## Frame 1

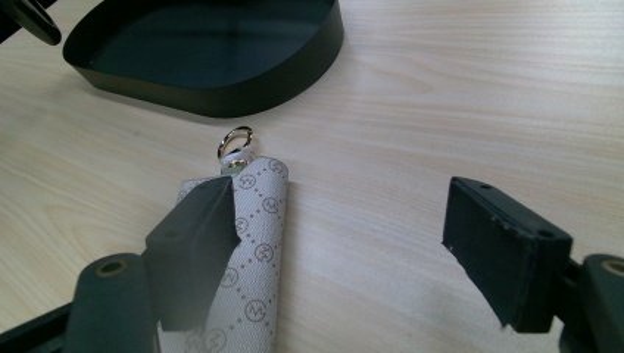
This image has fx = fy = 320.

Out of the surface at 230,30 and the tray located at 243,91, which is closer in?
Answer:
tray located at 243,91
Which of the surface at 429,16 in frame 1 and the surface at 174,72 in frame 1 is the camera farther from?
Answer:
surface at 174,72 in frame 1
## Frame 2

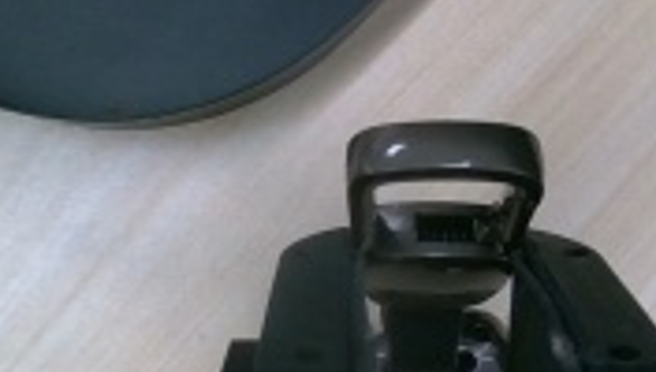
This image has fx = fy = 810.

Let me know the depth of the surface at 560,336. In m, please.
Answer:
0.078
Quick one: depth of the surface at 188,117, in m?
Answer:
0.185
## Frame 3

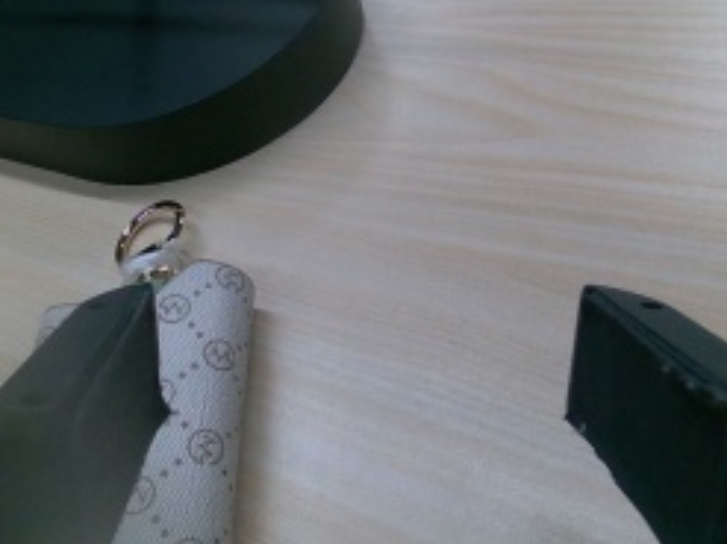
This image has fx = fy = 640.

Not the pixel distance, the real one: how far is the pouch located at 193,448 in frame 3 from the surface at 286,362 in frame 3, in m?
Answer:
0.042
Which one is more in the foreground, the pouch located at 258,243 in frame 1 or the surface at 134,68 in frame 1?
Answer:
pouch located at 258,243 in frame 1
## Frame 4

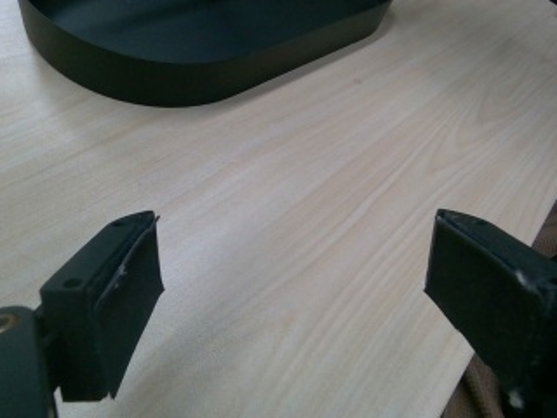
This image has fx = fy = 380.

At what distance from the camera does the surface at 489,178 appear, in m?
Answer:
0.254
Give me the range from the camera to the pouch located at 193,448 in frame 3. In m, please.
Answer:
0.142
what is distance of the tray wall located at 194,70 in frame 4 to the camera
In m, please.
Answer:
0.189
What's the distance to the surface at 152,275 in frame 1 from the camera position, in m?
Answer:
0.066
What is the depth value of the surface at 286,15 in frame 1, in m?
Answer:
0.284
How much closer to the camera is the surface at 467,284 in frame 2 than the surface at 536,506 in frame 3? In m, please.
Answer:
0.056
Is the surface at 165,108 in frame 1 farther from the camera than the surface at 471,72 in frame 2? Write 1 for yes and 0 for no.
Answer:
1
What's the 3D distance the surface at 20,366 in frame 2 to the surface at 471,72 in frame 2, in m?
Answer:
0.131
